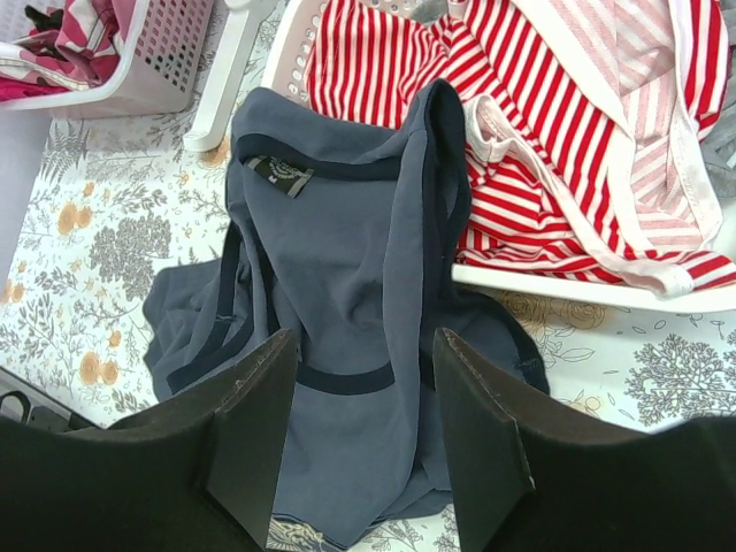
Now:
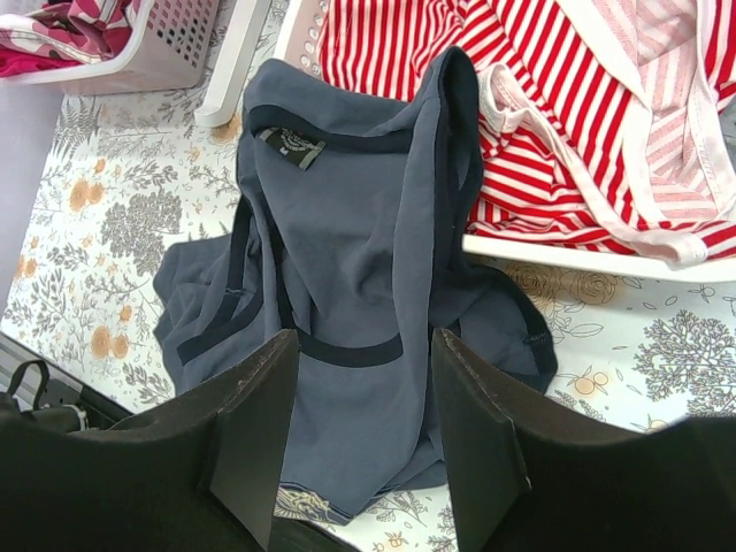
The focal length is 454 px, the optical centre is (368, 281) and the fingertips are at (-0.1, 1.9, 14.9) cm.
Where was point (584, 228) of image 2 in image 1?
[572, 256]
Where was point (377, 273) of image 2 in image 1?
[368, 299]
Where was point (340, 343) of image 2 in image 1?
[332, 370]
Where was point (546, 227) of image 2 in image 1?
[535, 255]
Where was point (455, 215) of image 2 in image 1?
[444, 246]
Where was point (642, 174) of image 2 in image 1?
[627, 202]
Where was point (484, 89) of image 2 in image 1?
[470, 119]
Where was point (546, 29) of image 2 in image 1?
[530, 60]
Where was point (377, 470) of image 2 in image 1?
[372, 500]
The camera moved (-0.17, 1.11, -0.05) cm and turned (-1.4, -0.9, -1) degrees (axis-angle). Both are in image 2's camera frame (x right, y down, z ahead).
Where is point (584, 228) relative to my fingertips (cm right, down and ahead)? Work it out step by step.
Match in image 1: (572, 256)
Lens distortion: small
Without the rotation = (572, 256) rotated by (1.4, 0.9, 1) degrees = (581, 248)
Parallax in y = 248 - 228 = 20 px
Pixels from centre = 248 - 281 = -33 px
Depth = (focal length · move down - pixels from centre · move ahead) / parallax = (454 · 1.11 - (-33) · (-0.05)) / 20 = (503.94 - 1.65) / 20 = 502.29 / 20 = 25.1 cm
Right of the camera ≈ 12.1 cm
Down from the camera ≈ -2.9 cm
Offset = (right, down, depth) - fingertips = (12.1, -2.9, 25.1) - (-0.1, 1.9, 14.9) = (12.2, -4.8, 10.2) cm
Would the fingertips close on that exact spot? no
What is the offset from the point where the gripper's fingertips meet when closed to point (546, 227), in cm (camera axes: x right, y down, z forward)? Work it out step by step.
Match in image 1: (535, 255)
Lens distortion: small
Without the rotation = (535, 255) rotated by (1.4, 0.9, 1) degrees = (544, 247)
Parallax in y = 247 - 227 = 20 px
Pixels from centre = 247 - 281 = -34 px
Depth = (focal length · move down - pixels from centre · move ahead) / parallax = (454 · 1.11 - (-34) · (-0.05)) / 20 = (503.94 - 1.7) / 20 = 502.24 / 20 = 25.1 cm
Right of the camera = (x - centre x) · depth / focal length = (546 - 368) · 25.1 / 454 = 9.8 cm
Down from the camera = (y - centre y) · depth / focal length = (227 - 281) · 25.1 / 454 = -3.0 cm
Offset = (right, down, depth) - fingertips = (9.8, -3.0, 25.1) - (-0.1, 1.9, 14.9) = (9.9, -4.9, 10.2) cm
Would the fingertips close on that exact spot? no
